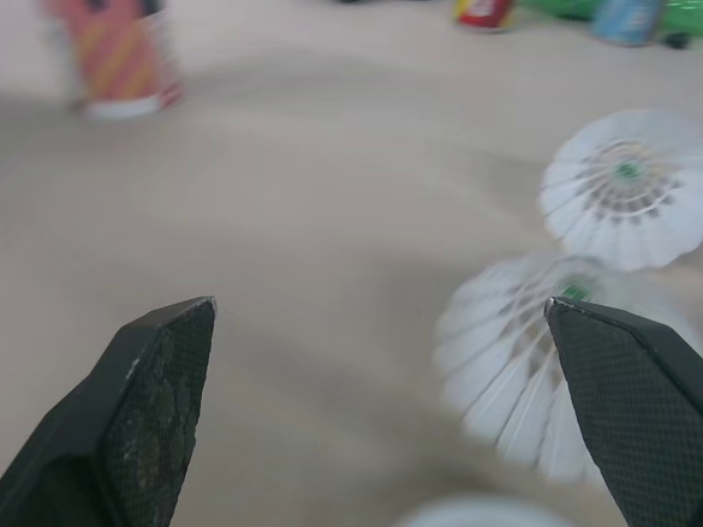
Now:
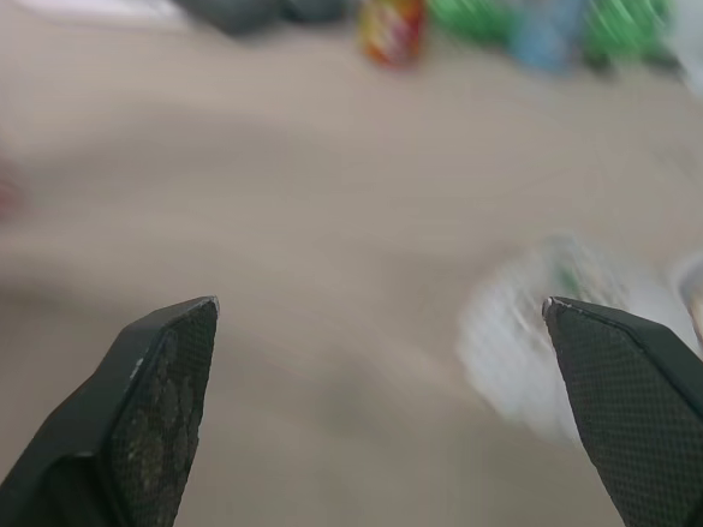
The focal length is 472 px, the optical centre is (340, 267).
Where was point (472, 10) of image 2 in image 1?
out of view
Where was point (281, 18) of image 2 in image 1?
out of view
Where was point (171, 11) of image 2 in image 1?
out of view
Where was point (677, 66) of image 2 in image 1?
out of view
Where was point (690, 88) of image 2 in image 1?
out of view
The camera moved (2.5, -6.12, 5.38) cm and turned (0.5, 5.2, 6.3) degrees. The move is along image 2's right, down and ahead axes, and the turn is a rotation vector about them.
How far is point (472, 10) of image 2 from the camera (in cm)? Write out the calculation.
Same point in image 1: out of view, so can't triangulate
Estimated depth ≈ 45.7 cm
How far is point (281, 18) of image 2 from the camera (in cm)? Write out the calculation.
Same point in image 1: out of view, so can't triangulate
Estimated depth ≈ 47.3 cm
